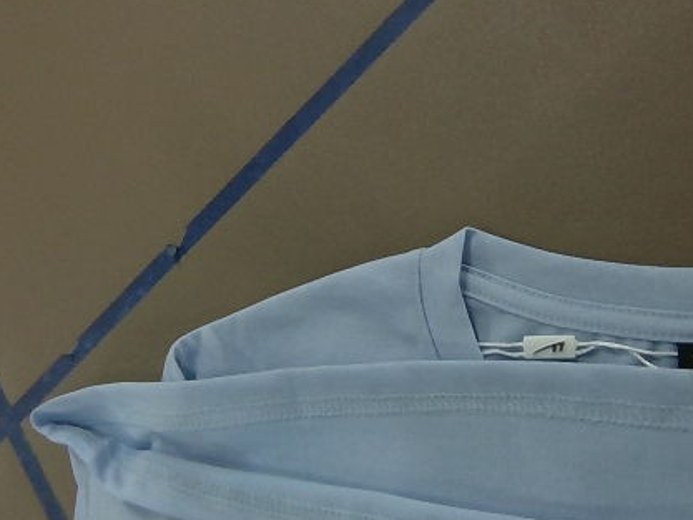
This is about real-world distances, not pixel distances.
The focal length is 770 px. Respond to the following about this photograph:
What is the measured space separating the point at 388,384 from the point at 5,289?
214mm

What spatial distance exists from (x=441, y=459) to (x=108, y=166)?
8.26 inches

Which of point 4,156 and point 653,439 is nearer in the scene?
point 653,439

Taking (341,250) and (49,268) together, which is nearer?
(341,250)

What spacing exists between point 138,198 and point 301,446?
0.141 metres

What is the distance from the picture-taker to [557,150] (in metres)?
0.279

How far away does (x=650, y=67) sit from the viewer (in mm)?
269

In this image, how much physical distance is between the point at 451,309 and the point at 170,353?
129mm

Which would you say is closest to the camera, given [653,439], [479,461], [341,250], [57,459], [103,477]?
[653,439]

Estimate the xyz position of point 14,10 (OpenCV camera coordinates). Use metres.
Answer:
(-0.177, -0.133, 0.416)

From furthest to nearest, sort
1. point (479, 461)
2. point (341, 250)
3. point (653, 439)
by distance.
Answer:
point (341, 250), point (479, 461), point (653, 439)

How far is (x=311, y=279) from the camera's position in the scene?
1.039 feet

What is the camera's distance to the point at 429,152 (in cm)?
30.1

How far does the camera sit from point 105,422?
0.339m

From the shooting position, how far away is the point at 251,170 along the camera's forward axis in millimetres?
335

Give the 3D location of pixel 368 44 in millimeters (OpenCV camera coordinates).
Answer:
(9, -89, 319)

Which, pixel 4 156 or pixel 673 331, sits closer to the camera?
pixel 673 331

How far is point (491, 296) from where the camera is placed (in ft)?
0.925

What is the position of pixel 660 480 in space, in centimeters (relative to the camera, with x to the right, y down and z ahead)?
(10.3, 7.3, 24.9)

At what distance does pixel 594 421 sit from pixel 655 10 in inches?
5.74

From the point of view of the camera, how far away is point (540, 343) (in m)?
0.272

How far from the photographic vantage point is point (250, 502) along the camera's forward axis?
313 mm

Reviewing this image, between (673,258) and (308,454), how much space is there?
0.512 ft
